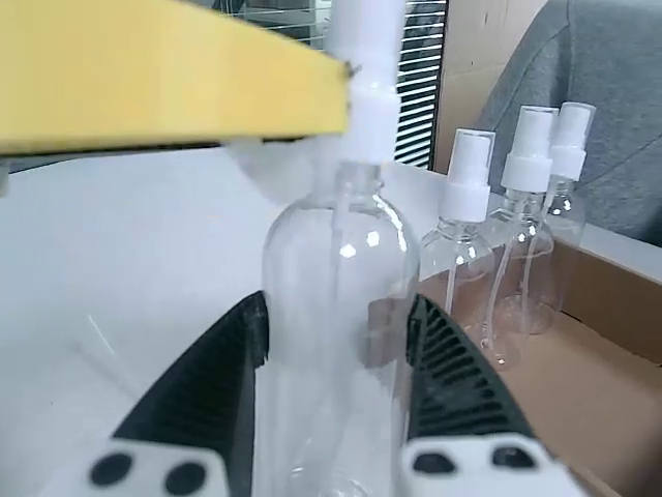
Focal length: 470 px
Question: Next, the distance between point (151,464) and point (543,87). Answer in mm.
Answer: 494 millimeters.

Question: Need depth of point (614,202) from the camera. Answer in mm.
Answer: 455 millimeters.

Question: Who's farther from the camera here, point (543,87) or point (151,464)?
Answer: Point (543,87).

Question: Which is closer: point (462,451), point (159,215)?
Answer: Point (462,451).

